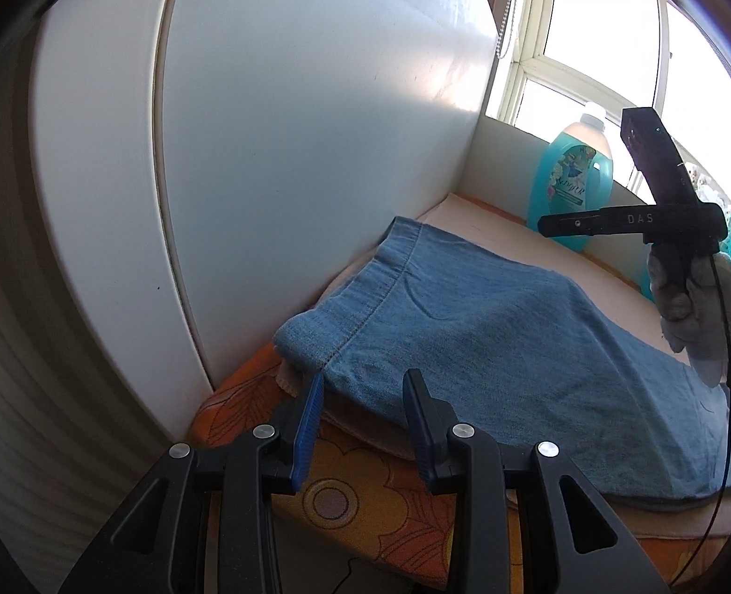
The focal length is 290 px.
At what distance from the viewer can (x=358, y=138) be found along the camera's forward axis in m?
0.165

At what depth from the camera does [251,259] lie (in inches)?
5.02

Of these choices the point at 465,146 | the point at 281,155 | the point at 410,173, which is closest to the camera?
the point at 281,155

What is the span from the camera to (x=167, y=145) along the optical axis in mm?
63

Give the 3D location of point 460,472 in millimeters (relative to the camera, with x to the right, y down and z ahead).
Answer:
(25, 46, 63)

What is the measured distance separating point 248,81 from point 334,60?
55 millimetres

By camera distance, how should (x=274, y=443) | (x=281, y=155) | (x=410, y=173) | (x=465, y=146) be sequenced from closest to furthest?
(x=274, y=443) < (x=281, y=155) < (x=410, y=173) < (x=465, y=146)

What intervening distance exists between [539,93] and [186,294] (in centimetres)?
133.7

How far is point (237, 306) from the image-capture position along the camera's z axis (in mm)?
132

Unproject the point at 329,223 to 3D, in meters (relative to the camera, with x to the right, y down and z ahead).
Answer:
(-0.023, -0.048, 0.182)

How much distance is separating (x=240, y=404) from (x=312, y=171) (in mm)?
124

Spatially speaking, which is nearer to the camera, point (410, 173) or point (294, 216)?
point (294, 216)

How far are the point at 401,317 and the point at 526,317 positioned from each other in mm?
100

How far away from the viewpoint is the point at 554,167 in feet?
1.326

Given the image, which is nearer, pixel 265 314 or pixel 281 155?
pixel 281 155

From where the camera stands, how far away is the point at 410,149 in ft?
0.820

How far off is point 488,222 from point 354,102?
1.166 ft

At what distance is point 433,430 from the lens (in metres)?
0.076

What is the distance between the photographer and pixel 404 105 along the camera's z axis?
0.643 ft

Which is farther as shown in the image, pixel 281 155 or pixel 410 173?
pixel 410 173

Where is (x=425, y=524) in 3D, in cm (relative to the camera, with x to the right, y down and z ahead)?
(2.6, 9.6, 9.3)

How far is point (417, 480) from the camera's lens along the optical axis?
11.0 cm
